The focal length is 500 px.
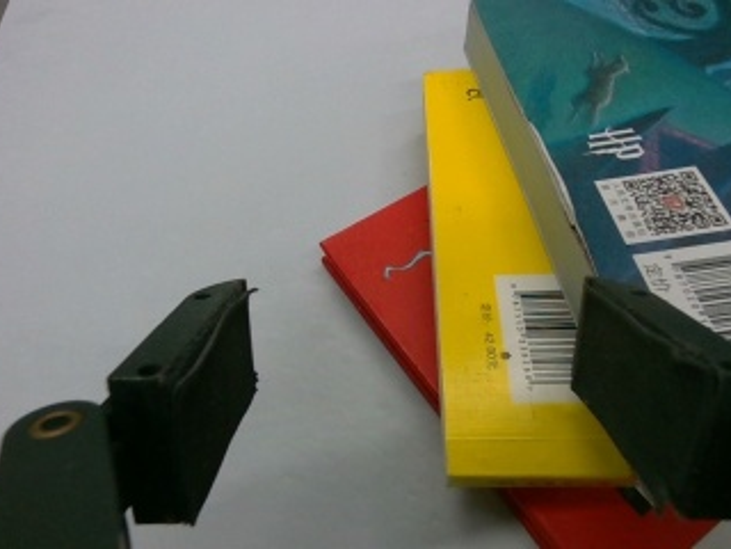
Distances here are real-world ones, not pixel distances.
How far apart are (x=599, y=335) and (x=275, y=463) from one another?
93 millimetres

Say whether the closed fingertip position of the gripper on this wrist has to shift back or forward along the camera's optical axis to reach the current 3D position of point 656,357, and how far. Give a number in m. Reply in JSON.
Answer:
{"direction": "back", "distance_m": 0.044}

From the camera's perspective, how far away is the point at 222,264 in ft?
0.589

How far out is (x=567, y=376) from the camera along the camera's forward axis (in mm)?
112

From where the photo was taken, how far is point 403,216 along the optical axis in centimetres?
16.7

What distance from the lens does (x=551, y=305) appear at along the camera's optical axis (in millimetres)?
123

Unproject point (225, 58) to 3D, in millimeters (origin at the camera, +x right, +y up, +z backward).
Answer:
(-74, 114, -263)

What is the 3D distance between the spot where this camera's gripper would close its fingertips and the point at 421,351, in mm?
28

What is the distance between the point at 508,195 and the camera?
0.146 m

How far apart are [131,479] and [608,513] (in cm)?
9.9

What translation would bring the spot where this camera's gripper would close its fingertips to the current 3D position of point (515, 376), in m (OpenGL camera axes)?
(0.022, -0.016, 0.000)

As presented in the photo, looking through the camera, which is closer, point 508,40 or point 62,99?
point 508,40

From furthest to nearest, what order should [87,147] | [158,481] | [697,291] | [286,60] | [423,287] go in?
[286,60], [87,147], [423,287], [697,291], [158,481]

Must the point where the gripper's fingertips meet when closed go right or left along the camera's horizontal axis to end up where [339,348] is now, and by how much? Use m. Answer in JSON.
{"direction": "left", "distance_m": 0.020}

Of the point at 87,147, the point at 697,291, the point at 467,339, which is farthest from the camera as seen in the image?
the point at 87,147

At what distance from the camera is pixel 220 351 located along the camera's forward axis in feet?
0.260

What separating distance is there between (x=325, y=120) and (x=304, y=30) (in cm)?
8.2

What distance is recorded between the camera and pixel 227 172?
208 millimetres

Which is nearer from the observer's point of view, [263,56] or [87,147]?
[87,147]

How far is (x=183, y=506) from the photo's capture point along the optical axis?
0.068 meters

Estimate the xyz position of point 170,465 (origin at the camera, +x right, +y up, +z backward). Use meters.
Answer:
(-0.026, -0.025, -0.066)

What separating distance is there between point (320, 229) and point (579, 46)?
0.348 ft

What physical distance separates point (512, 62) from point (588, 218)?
0.065 m

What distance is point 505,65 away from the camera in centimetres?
15.5

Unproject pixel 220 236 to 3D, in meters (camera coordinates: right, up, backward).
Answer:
(-0.054, 0.014, -0.188)

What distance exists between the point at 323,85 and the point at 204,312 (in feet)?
0.607

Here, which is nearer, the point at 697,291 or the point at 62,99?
the point at 697,291
